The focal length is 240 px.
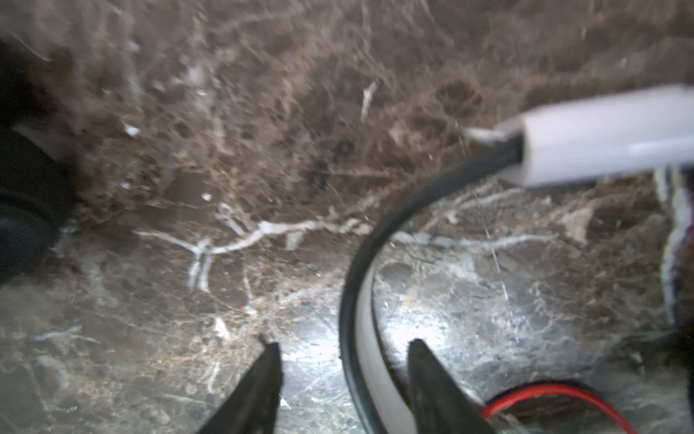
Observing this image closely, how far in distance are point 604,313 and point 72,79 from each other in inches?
12.02

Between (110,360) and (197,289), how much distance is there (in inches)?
3.74

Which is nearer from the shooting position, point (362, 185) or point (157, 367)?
point (362, 185)

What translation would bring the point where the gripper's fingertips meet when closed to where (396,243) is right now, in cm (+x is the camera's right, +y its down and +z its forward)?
(2.7, -3.6, 3.1)

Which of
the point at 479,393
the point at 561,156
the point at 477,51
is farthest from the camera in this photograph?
the point at 479,393

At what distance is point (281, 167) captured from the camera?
12.9 centimetres

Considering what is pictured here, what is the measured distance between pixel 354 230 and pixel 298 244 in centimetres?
3.2

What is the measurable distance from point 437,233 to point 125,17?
0.20 m

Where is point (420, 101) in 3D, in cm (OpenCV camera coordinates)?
(3.4, -4.9, 11.3)

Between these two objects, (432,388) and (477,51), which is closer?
(432,388)

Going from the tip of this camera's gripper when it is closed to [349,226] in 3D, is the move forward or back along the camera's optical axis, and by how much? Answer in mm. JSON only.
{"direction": "forward", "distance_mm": 34}

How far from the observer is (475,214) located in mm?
117

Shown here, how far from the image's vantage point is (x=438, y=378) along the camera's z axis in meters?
0.07

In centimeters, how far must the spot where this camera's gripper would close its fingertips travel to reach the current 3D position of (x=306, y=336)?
5.6

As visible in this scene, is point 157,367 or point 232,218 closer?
point 232,218

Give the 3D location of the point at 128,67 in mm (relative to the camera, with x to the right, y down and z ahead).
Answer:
(-120, -75, 134)

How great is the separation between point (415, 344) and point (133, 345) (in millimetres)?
191

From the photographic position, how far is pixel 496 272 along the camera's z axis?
0.12 meters

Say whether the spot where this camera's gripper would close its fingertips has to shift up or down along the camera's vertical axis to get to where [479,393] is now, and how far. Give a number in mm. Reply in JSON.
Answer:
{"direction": "down", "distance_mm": 40}

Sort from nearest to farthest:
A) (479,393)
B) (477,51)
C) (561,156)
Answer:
1. (561,156)
2. (477,51)
3. (479,393)

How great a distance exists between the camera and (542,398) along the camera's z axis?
126 millimetres

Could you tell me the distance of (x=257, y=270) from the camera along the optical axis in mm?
141

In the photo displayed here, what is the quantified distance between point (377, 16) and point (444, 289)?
126 millimetres

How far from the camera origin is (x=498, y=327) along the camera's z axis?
0.12 meters

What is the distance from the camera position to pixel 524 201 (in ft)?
0.37

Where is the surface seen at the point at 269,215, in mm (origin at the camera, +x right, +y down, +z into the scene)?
(-43, 1, 134)

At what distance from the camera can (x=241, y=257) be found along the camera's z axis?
0.464 ft
